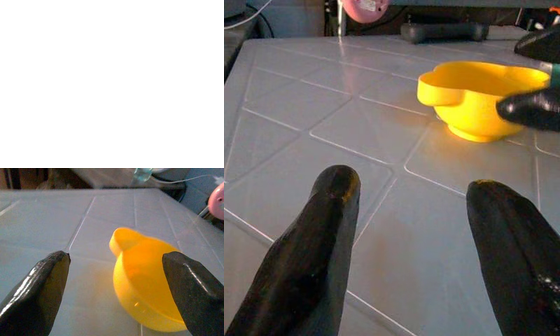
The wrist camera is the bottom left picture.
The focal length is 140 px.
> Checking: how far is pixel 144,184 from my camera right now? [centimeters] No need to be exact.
approximately 50cm
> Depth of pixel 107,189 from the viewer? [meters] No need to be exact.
approximately 0.35m
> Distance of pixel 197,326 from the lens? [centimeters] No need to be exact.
approximately 6cm
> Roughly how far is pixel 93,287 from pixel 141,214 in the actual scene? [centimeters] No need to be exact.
approximately 22cm
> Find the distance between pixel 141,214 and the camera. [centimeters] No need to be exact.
approximately 32cm
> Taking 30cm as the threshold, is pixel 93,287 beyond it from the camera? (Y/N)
N
